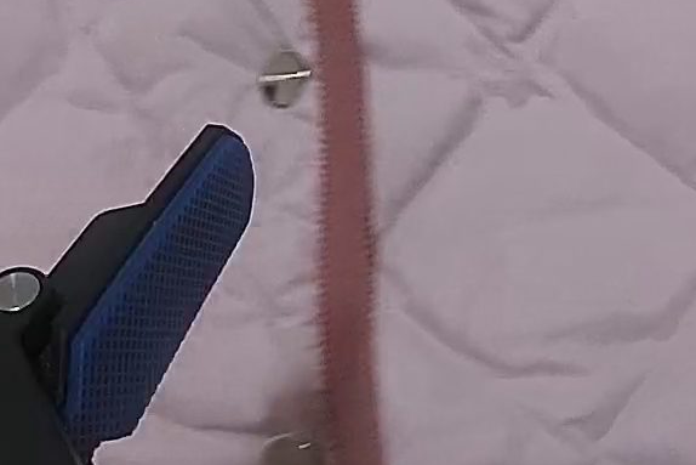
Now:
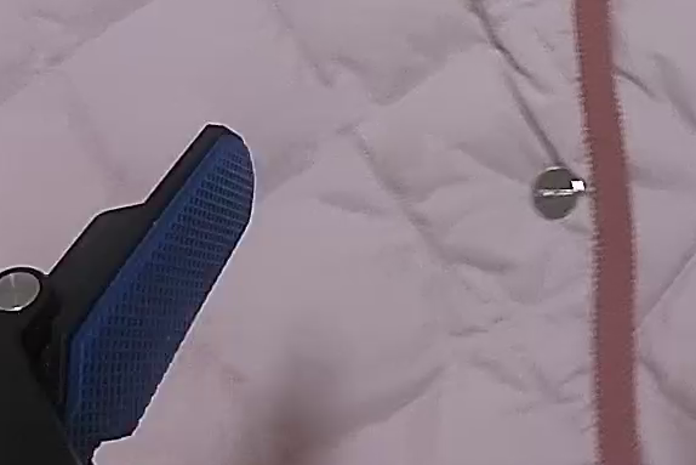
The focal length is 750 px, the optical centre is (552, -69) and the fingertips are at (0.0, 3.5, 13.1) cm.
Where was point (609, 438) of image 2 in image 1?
[338, 360]
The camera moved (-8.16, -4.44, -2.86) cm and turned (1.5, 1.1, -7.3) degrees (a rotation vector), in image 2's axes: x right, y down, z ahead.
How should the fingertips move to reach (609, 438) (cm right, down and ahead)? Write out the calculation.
In image 1: (338, 360)
Lens distortion: too large to triangulate
Depth ≈ 17.5 cm
Right of the camera ≈ 1.6 cm
Down from the camera ≈ 14.3 cm
From the fingertips = (right, down, depth) − fingertips = (1.6, 14.3, 17.5) − (0.0, 3.5, 13.1) = (1.6, 10.8, 4.4) cm
Between the fingers? no
